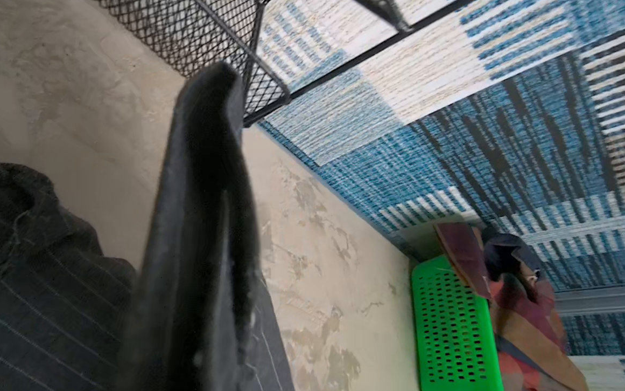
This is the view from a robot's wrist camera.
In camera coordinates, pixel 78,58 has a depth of twenty-two centimetres.
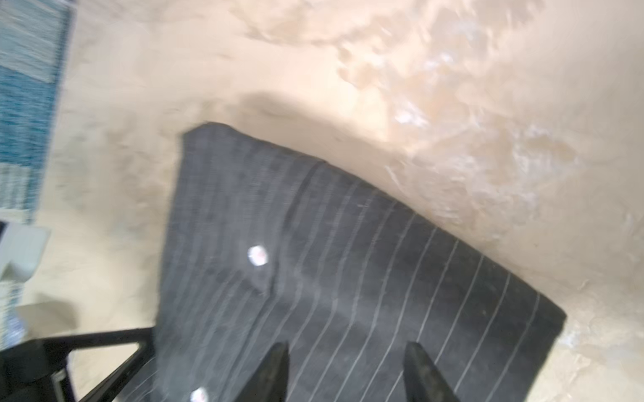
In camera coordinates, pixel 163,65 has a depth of thirty-four centimetres.
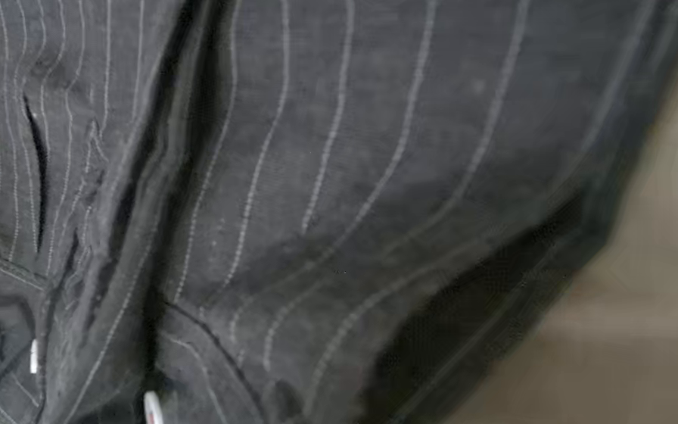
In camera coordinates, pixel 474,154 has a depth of seven centimetres.
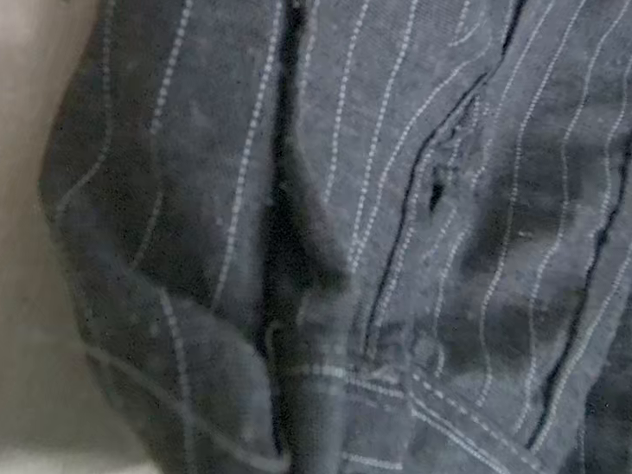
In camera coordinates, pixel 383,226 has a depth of eleven centimetres.
